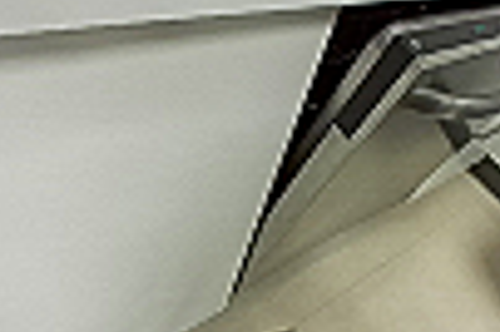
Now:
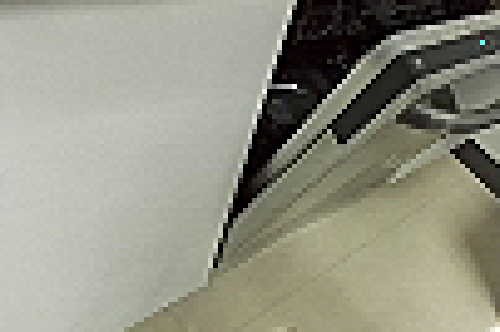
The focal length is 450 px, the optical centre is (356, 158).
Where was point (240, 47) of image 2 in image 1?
[269, 81]
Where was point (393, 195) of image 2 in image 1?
[411, 216]
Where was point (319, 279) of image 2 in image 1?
[336, 301]
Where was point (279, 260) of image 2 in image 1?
[297, 280]
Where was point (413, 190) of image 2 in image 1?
[430, 211]
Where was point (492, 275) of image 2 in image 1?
out of view
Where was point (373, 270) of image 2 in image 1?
[391, 291]
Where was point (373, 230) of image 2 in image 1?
[391, 250]
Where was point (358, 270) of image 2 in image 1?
[376, 291]
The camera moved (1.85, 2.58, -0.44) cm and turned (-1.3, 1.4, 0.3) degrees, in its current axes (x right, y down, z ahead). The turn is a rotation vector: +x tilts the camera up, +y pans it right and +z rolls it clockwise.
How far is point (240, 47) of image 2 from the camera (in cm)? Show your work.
In image 1: (269, 81)
Lens distortion: small
Corrected for the turn = (269, 81) rotated by (1.3, -1.4, -0.3) degrees = (257, 71)
Shift in y = 71 − 47 = 24 px
Pixels from centre = 71 − 158 = -87 px
Depth = (focal length × move down − pixels from centre × move ahead) ÷ shift = (450 × 2.58 − (-87) × (-0.44)) ÷ 24 = (1161 − 38.28) ÷ 24 = 1122.72 ÷ 24 = 46.8 cm
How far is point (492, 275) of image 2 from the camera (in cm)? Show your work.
In image 1: out of view, so can't triangulate
Depth by eye ≈ 143.0 cm
